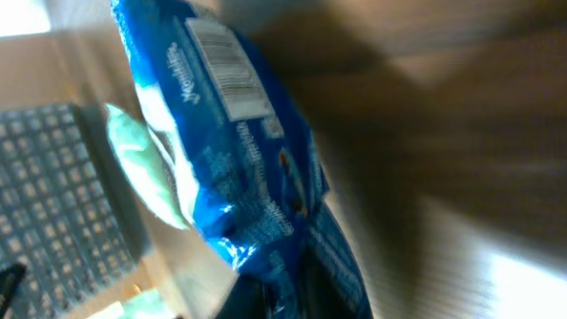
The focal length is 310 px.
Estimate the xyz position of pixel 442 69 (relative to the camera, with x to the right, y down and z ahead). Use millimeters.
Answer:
(39, -22, 76)

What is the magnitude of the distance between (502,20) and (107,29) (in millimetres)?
350

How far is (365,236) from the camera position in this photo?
117 millimetres

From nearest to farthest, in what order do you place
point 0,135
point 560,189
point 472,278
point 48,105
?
point 560,189
point 472,278
point 0,135
point 48,105

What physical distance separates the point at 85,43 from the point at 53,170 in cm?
21.5

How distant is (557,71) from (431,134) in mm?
29

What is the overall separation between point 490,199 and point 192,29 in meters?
0.087

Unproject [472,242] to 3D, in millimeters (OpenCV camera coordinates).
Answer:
(51, 22, 85)

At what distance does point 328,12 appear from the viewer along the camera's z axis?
3.78 inches

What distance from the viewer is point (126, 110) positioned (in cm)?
36.9

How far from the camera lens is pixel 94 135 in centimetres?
54.2

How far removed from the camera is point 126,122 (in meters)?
0.281

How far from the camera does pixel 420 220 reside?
9.6 cm

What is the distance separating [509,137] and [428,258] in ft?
0.152

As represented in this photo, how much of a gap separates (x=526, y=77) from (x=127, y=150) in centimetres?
28.4

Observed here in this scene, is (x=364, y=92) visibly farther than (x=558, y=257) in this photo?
Yes

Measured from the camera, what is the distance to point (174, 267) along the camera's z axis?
0.498m

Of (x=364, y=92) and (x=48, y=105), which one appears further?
(x=48, y=105)

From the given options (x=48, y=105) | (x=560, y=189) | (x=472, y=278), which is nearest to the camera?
(x=560, y=189)

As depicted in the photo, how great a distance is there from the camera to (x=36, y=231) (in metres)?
0.486

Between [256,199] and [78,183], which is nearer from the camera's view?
[256,199]

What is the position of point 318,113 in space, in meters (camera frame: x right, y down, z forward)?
(0.013, -0.017, 0.114)

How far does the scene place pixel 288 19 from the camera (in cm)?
11.0
